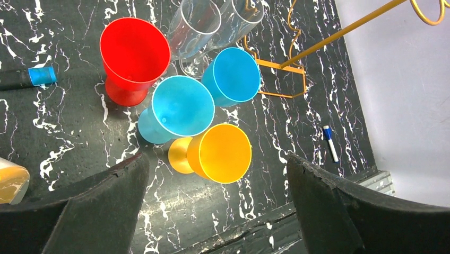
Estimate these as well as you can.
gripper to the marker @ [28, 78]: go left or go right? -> The marker @ [28, 78]? left.
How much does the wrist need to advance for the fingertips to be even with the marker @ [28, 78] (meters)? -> 0.201 meters more.
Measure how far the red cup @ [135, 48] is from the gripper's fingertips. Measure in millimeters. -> That's about 254 millimeters.
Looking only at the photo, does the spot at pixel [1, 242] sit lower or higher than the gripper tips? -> The spot at pixel [1, 242] is lower in the photo.
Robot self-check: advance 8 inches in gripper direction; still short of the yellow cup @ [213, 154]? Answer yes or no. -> No
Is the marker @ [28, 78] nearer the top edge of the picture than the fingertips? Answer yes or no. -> Yes.
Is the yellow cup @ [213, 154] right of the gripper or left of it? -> Left, judging by the image.
